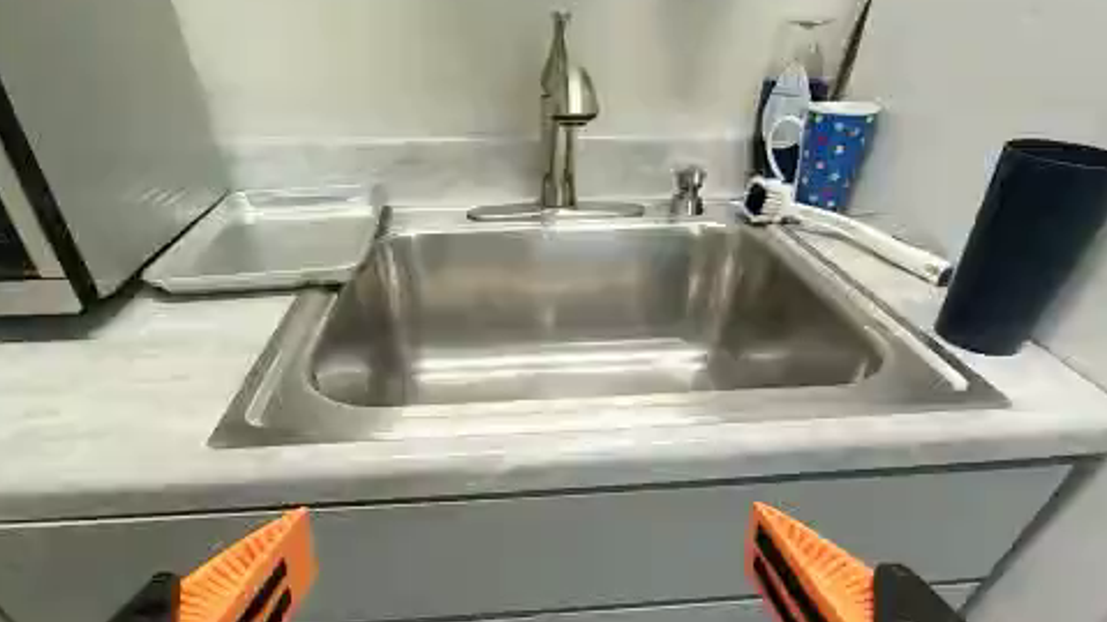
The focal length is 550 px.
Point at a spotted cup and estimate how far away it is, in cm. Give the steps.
Position in the image: (835, 156)
Edge pixels: (801, 147), (865, 159)
Span in pixels = √((865 − 801)² + (159 − 147)²) = 65 px
True span ≈ 8.1 cm
Distance = focal length × true span ÷ span in pixels = 550 × 8.1 ÷ 65 = 68.5 cm
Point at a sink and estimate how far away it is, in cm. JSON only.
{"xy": [574, 304], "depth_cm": 81.6}
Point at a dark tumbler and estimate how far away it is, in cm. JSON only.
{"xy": [1029, 246], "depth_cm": 43.3}
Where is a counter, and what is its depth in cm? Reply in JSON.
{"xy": [19, 424], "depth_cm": 42.5}
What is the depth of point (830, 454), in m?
0.419
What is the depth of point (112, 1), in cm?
54.5
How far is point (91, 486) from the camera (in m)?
0.382
